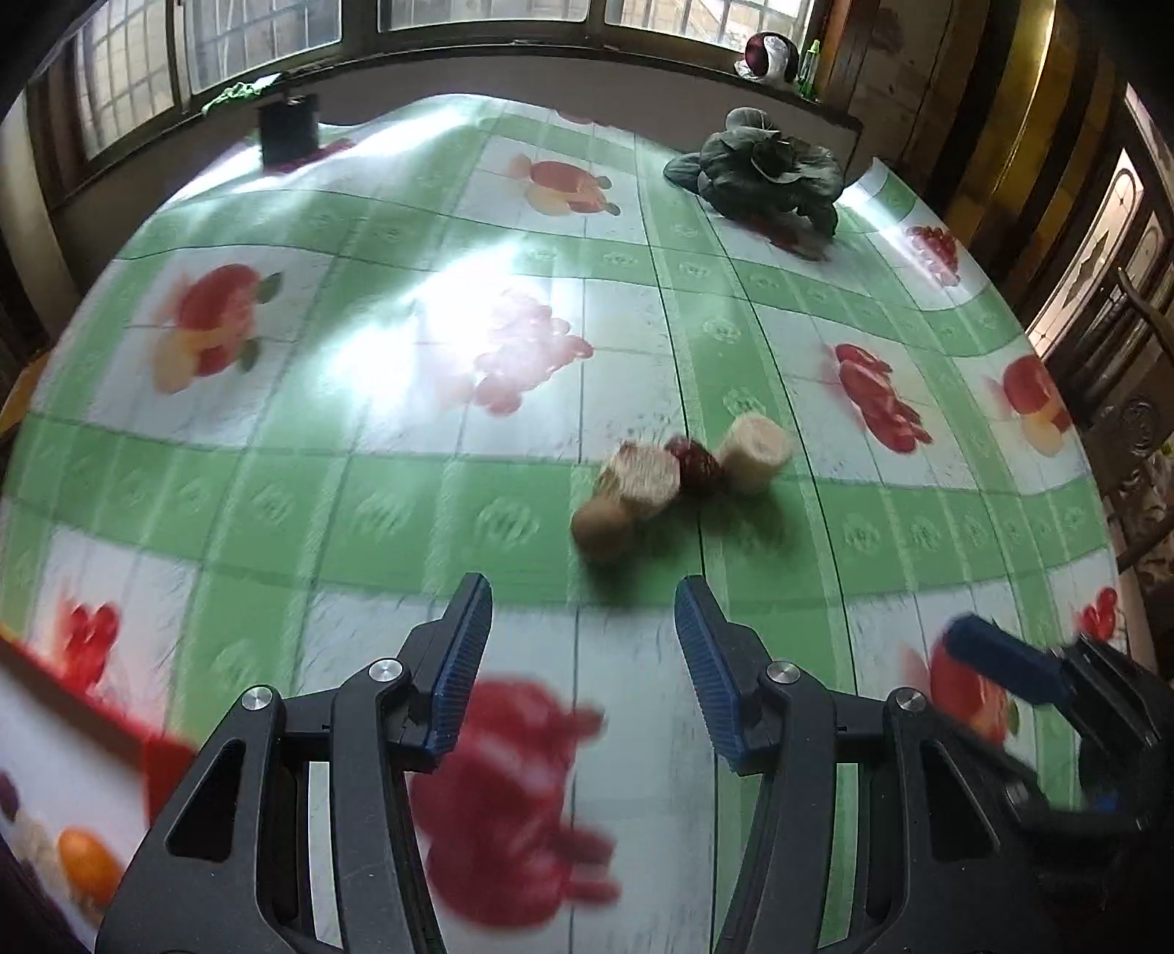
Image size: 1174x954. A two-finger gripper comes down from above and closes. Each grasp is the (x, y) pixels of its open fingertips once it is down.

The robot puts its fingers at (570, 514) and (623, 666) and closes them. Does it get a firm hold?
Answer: No

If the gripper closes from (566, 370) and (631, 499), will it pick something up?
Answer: No

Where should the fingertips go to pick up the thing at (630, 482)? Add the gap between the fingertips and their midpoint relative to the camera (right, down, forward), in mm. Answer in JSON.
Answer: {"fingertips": [[637, 435], [699, 531]], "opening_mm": 47, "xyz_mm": [33, 0, 173]}

